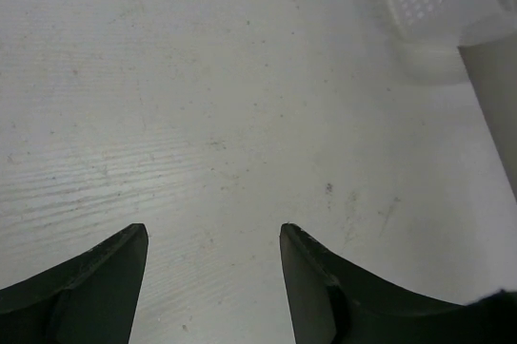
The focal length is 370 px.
Determine the left-right offset of the white basket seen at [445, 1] from the fingertips.
right by 25 centimeters
Where along the depth axis is the white basket, counting from the camera?
approximately 40 centimeters
